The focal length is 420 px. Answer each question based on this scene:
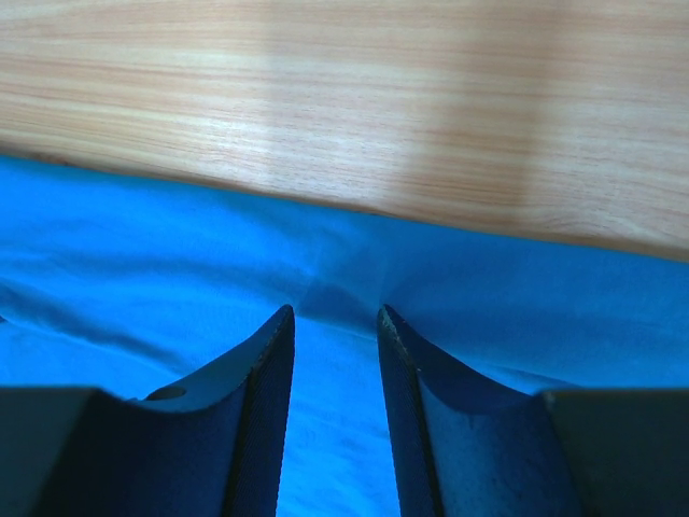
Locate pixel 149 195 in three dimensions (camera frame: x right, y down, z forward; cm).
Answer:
(-7.8, -2.5, 17.0)

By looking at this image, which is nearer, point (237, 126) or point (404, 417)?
point (404, 417)

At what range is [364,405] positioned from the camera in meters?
0.179

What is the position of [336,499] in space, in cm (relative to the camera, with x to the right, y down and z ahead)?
(-0.2, 12.6, 21.4)

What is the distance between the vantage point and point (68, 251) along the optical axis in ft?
0.661

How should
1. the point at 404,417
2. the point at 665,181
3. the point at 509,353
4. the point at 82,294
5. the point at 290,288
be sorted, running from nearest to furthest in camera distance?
the point at 404,417 < the point at 665,181 < the point at 509,353 < the point at 290,288 < the point at 82,294

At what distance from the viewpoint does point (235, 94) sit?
0.467 feet

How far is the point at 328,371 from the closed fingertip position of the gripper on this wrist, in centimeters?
4.0

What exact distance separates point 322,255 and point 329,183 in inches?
1.06

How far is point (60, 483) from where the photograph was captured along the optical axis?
0.030m

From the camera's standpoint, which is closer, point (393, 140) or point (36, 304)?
point (393, 140)

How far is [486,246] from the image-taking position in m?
0.132

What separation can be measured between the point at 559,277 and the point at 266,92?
111mm

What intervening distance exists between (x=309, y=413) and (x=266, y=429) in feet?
0.371

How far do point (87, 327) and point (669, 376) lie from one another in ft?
0.828

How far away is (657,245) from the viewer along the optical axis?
0.117m

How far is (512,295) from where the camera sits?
134 mm

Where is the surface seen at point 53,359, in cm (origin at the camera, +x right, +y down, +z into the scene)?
(-17.6, 6.3, 25.4)

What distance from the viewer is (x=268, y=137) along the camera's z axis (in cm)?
14.5

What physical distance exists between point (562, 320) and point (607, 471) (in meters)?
0.113

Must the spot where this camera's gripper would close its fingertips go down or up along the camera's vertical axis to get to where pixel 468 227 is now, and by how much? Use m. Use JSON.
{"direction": "up", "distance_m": 0.030}

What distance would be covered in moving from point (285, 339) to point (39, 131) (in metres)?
0.155

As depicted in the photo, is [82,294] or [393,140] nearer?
[393,140]

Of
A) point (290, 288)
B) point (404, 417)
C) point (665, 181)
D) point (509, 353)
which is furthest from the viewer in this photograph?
point (290, 288)

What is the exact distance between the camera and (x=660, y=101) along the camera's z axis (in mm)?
104

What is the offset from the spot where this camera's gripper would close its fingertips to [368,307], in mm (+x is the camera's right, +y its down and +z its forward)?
(12, -1, 6)

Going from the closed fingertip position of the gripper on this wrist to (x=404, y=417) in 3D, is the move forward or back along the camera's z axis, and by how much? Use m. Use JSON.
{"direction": "back", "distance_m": 0.061}
